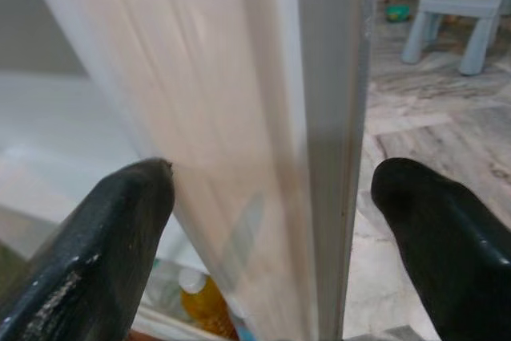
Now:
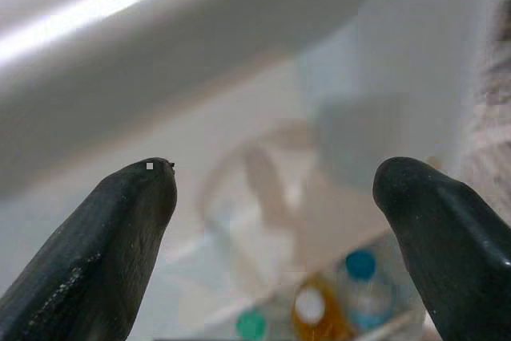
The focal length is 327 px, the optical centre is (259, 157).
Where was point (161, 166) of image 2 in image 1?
on the gripper
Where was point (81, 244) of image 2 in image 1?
on the gripper
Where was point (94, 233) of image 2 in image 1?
on the gripper
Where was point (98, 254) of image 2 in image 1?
on the gripper
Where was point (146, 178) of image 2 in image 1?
on the gripper
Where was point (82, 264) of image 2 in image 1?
on the gripper
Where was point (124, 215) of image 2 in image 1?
on the gripper
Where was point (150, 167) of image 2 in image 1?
on the gripper
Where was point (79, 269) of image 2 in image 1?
on the gripper
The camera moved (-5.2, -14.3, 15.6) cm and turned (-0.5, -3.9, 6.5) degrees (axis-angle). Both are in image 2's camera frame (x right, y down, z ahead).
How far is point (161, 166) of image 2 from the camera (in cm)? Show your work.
In image 1: it moves with the camera, so can't triangulate
Depth by eye ≈ 9.1 cm
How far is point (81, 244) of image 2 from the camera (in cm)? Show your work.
In image 1: it moves with the camera, so can't triangulate
Depth by eye ≈ 6.0 cm
